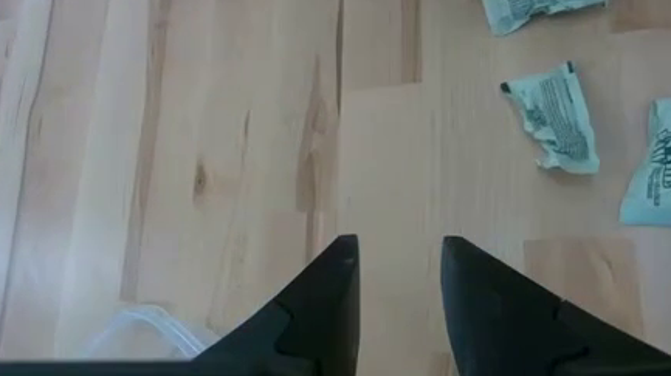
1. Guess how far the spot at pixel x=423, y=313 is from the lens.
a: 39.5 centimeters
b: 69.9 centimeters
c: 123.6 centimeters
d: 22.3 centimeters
d
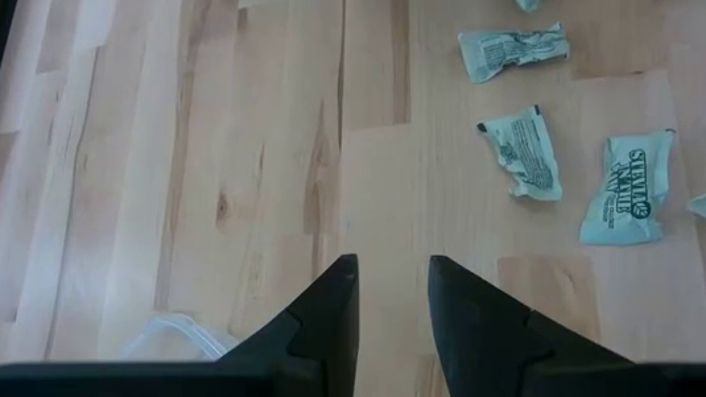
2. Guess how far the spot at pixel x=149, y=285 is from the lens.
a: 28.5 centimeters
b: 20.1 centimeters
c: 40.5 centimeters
a
